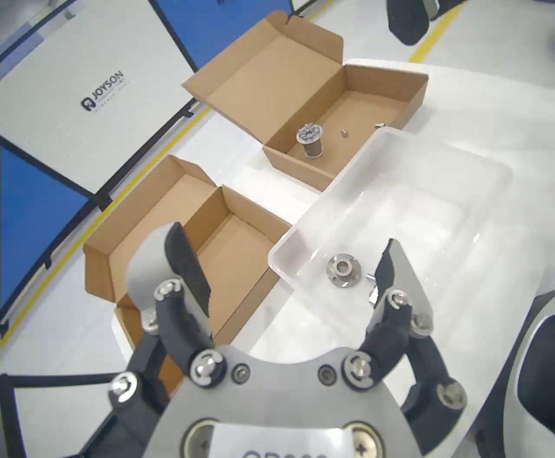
(1) Find the true width of the round metal flange located at x=344, y=269. In metres, please. Roughly is fine.
Solution: About 0.05m
(2) camera to the round metal flange located at x=344, y=269 distance pls
In metres, please. Roughly is fine.
Solution: About 0.34m
